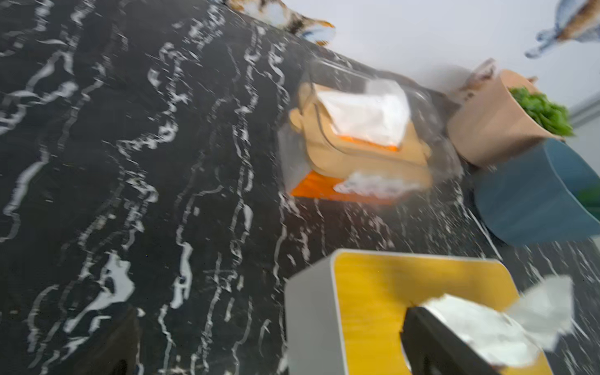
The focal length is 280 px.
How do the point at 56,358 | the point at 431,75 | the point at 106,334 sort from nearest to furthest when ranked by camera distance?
1. the point at 106,334
2. the point at 56,358
3. the point at 431,75

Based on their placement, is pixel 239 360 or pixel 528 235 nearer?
pixel 239 360

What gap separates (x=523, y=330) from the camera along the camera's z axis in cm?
22.5

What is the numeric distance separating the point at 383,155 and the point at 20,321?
0.326 meters

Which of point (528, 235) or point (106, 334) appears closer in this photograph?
point (106, 334)

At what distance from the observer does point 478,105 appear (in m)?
0.502

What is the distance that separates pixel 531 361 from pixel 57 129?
428mm

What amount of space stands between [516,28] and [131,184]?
0.705m

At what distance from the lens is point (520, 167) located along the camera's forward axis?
0.436m

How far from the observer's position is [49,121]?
232mm

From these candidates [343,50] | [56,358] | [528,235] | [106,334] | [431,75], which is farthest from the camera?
[431,75]

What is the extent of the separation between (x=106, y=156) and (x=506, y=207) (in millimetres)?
534

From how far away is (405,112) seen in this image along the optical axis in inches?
11.55

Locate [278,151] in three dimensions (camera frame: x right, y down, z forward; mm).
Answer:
(-30, -44, 343)

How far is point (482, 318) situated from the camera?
0.712ft

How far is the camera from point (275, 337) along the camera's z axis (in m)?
0.257

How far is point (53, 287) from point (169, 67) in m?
0.245

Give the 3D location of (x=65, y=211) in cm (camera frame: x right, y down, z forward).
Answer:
(-19.6, 1.9, 21.4)

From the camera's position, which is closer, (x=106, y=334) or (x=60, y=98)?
(x=106, y=334)

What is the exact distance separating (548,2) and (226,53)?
22.72 inches

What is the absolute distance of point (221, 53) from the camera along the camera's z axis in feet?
1.216

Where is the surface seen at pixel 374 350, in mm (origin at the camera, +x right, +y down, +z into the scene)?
(49, 102, 199)

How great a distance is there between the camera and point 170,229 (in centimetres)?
24.8
